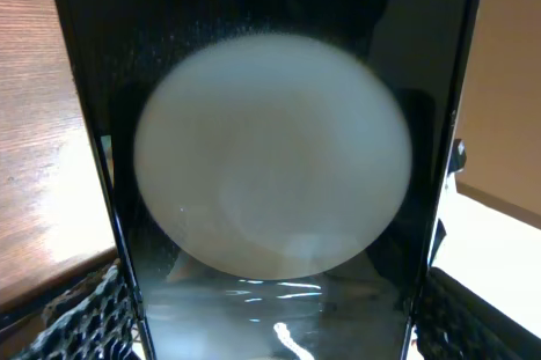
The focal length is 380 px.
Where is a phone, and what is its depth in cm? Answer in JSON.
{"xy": [156, 0], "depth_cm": 6.7}
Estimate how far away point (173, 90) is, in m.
0.072
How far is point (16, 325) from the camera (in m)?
0.330
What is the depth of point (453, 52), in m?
0.071
